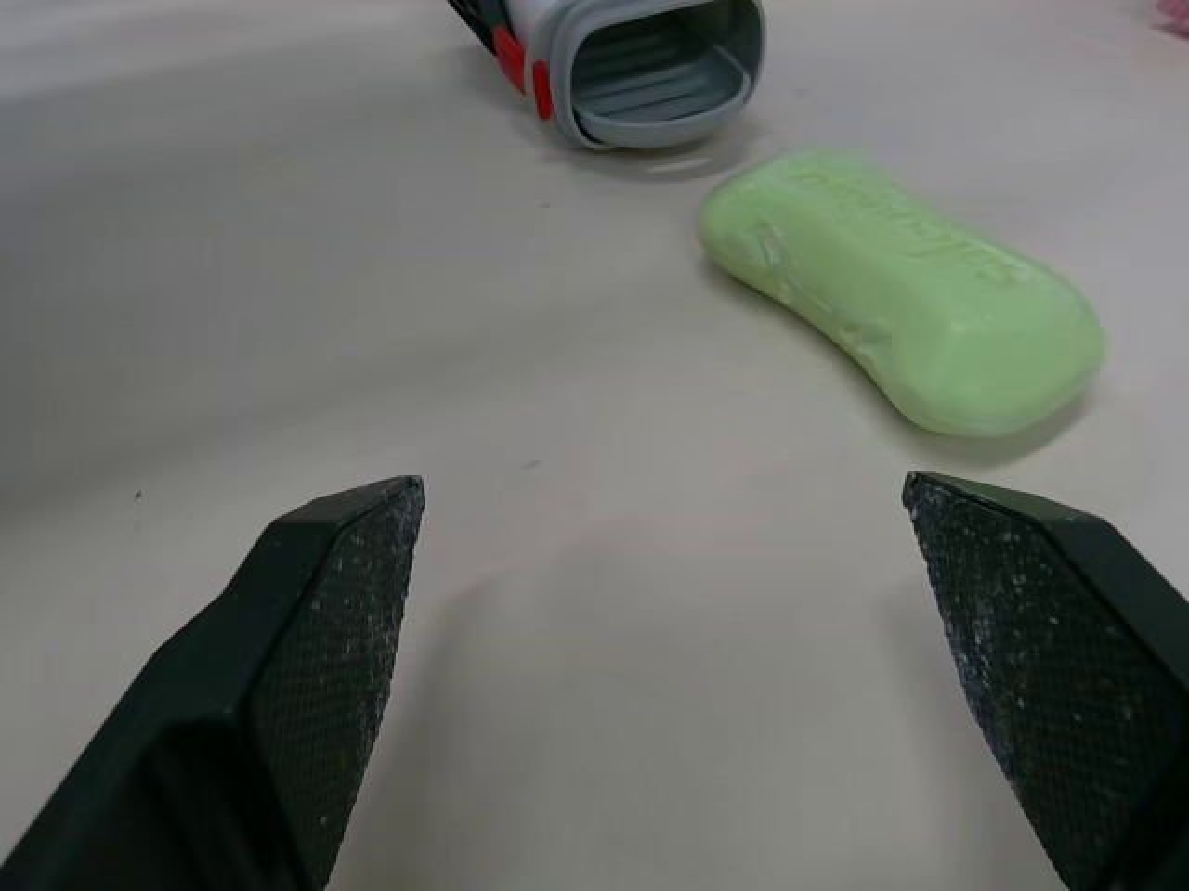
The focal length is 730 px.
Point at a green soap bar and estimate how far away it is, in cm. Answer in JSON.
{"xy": [972, 335], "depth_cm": 13.1}
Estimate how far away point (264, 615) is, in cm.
6.3
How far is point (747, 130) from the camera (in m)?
0.225
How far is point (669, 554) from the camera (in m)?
0.124
